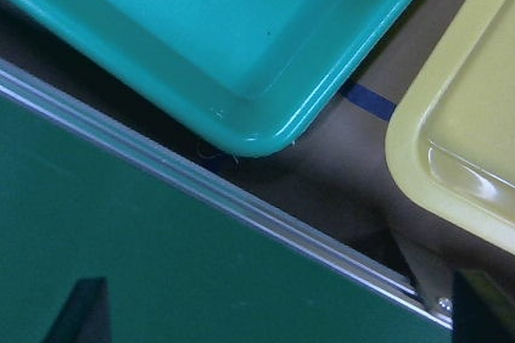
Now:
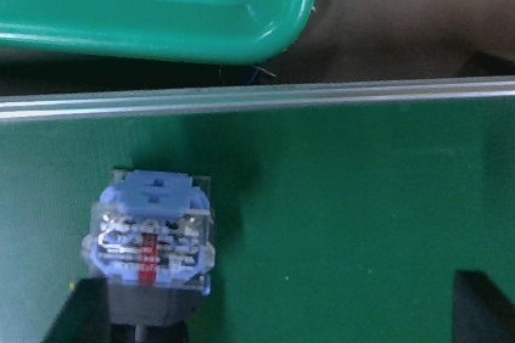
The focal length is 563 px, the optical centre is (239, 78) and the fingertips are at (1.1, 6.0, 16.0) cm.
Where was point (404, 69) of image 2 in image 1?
[331, 212]
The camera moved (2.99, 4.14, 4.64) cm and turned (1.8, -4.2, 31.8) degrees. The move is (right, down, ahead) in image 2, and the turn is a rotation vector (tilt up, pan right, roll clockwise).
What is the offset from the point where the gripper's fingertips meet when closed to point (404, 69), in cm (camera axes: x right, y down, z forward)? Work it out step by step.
Same point in image 1: (331, 212)
Lens distortion: small
Corrected for the turn = (331, 212) rotated by (-1.8, 4.2, -31.8) degrees = (436, 151)
Parallax in y = 151 - 69 = 82 px
Pixels from centre = 151 - 78 = 73 px
Depth = (focal length · move down - pixels from centre · move ahead) / parallax = (563 · 4.14 - 73 · 4.64) / 82 = (2330.82 - 338.72) / 82 = 1992.1 / 82 = 24.3 cm
Right of the camera = (x - centre x) · depth / focal length = (404 - 239) · 24.3 / 563 = 7.1 cm
Down from the camera = (y - centre y) · depth / focal length = (69 - 78) · 24.3 / 563 = -0.4 cm
Offset = (right, down, depth) - fingertips = (7.1, -0.4, 24.3) - (1.1, 6.0, 16.0) = (6.0, -6.4, 8.3) cm
Would the fingertips close on that exact spot? no
